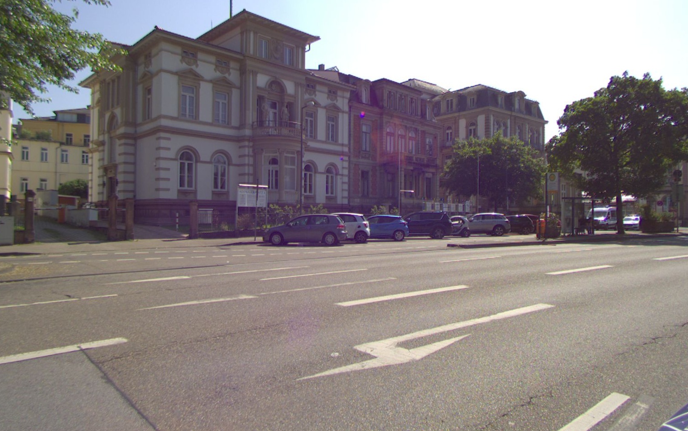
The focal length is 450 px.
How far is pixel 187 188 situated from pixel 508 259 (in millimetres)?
21658

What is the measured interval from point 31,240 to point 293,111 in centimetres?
2067

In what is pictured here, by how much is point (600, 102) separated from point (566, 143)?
316 centimetres

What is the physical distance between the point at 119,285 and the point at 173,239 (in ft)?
45.7

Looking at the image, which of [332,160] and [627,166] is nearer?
[627,166]

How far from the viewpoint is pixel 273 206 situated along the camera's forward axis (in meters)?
26.9

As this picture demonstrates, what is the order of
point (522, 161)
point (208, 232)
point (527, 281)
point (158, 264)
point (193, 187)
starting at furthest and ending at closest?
point (522, 161) > point (193, 187) > point (208, 232) > point (158, 264) > point (527, 281)

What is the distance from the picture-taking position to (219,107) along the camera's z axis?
30.6 m

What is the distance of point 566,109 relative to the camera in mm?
32410

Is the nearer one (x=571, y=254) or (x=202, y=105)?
(x=571, y=254)

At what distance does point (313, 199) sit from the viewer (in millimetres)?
36899

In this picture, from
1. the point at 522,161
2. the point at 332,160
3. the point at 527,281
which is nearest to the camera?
the point at 527,281

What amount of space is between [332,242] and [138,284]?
40.9ft

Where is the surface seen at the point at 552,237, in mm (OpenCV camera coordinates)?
(11079, 1128, 24809)

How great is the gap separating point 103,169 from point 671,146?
1461 inches

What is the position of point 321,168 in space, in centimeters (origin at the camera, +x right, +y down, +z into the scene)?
(-188, -372, 3732)

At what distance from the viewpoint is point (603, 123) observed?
1151 inches

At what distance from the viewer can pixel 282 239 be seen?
21.3m

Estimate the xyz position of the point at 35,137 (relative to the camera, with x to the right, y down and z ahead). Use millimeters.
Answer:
(-43214, -10464, 59999)

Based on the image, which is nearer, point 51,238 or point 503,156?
point 51,238

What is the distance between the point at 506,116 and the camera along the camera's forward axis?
63.7 metres

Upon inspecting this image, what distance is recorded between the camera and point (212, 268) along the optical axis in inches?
455

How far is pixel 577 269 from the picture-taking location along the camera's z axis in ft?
36.3
